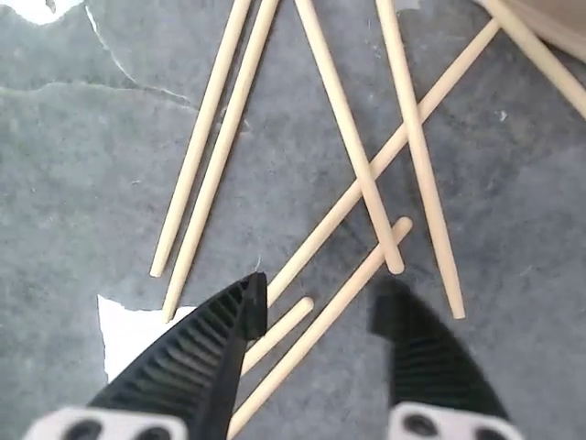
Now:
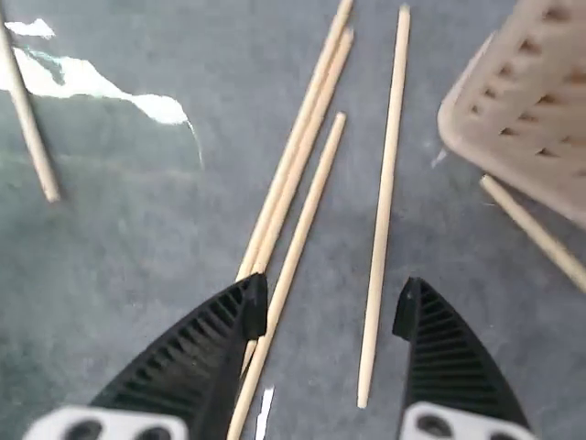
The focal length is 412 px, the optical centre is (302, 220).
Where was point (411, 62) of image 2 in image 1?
out of view
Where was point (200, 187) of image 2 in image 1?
[101, 67]
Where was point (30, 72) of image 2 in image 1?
out of view
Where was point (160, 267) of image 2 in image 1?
[72, 172]
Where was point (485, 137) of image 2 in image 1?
out of view
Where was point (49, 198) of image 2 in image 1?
out of view
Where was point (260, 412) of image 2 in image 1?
hidden
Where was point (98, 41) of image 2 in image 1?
out of view
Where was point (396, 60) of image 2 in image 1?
out of view
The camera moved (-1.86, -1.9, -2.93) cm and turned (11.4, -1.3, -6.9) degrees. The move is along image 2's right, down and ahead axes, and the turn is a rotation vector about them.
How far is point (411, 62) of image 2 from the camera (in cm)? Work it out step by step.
Same point in image 1: out of view, so can't triangulate
Depth by eye ~ 20.3 cm
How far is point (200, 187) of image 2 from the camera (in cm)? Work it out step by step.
Same point in image 1: (101, 67)
Lens distortion: small
Without the rotation = (101, 67) rotated by (-11.4, 1.3, 6.9) degrees = (137, 135)
Parallax in x = 137 - 200 = -63 px
Pixels from centre = 137 - 302 = -165 px
Depth = (focal length * move right - pixels from centre * move ahead) / parallax = (412 * (-1.86) - (-165) * (-2.93)) / (-63) = (-766.32 - 483.45) / (-63) = -1249.77 / (-63) = 19.8 cm
